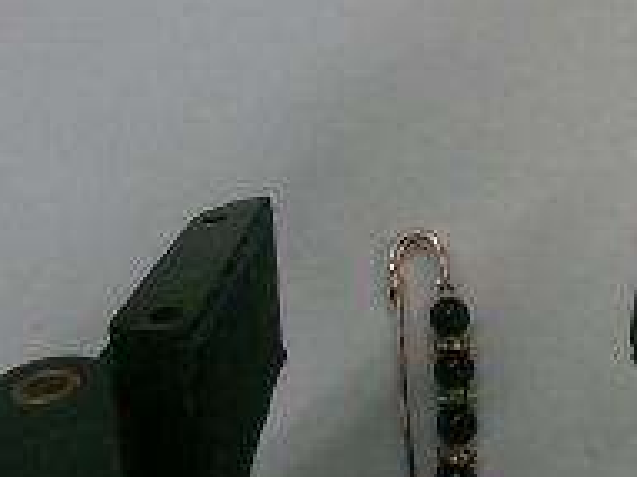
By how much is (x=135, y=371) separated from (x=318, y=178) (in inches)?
3.27

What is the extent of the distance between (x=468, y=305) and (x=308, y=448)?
42mm

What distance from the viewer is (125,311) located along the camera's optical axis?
82 mm

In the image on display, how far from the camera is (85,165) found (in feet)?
0.530

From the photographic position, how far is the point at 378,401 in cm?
14.0

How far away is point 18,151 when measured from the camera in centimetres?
16.4

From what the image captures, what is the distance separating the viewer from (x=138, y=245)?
0.509ft

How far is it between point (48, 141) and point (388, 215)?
0.245 ft

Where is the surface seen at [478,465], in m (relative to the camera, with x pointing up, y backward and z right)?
(-0.044, -0.134, 0.031)

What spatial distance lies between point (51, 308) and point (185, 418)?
0.085 m

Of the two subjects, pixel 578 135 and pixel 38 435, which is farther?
pixel 578 135

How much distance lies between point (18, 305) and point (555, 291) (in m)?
0.109

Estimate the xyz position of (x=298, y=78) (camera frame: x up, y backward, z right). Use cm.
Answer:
(3.5, -16.1, -0.4)

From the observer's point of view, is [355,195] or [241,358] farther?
[355,195]

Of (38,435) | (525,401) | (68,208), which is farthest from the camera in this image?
(68,208)

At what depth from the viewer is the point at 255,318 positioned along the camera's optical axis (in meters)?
0.097

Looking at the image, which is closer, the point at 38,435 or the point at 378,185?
the point at 38,435

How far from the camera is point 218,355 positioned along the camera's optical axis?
83 millimetres

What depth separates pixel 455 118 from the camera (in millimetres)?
155

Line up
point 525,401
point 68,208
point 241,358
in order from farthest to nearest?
point 68,208
point 525,401
point 241,358

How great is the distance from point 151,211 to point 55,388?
8.3 centimetres

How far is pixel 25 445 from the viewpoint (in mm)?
68

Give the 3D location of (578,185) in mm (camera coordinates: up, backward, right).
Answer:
(11, -147, 55)
